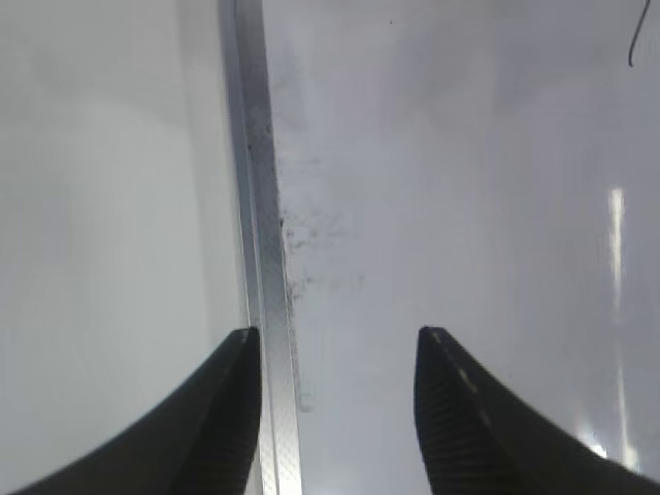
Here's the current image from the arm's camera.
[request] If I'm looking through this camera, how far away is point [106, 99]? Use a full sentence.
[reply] The camera is separated from point [106, 99] by 19.3 cm.
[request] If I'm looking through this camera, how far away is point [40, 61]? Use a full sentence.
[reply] The camera is separated from point [40, 61] by 18.8 cm.
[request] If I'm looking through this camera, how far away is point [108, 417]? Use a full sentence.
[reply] The camera is separated from point [108, 417] by 20.1 cm.
